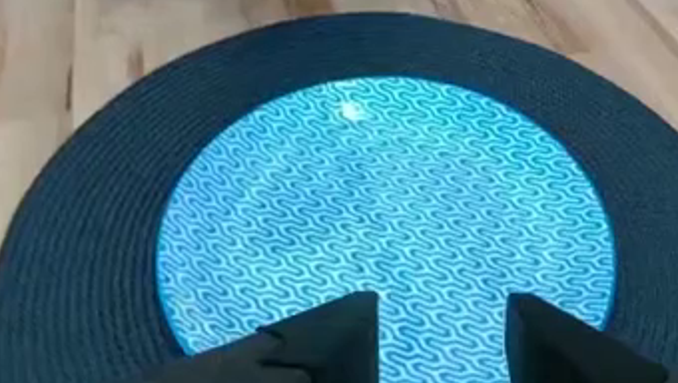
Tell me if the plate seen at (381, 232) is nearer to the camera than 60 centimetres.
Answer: Yes
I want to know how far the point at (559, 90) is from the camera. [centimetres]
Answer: 39.7 centimetres
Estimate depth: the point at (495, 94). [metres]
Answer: 0.395 metres
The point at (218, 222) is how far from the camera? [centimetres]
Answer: 31.9 centimetres
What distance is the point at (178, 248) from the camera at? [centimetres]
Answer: 30.6 centimetres
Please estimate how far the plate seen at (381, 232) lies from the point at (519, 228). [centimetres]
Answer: 6.7 centimetres
